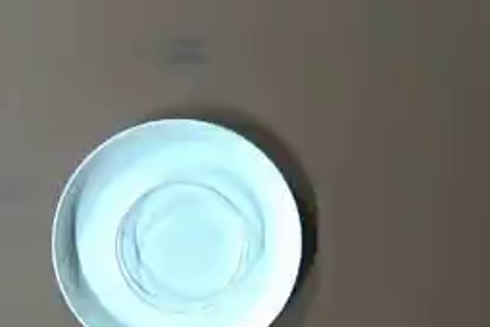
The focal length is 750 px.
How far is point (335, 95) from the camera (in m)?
0.56
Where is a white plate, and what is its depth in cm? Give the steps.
Location: (175, 241)
Opposite edges: (52, 243), (300, 243)
Apparent size = 300 - 52 = 248 px
Actual size: about 18.4 cm
Distance = focal length * actual size / apparent size = 750 * 18.4 / 248 = 55.6 cm
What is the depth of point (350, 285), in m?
0.57
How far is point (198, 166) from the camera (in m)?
0.56
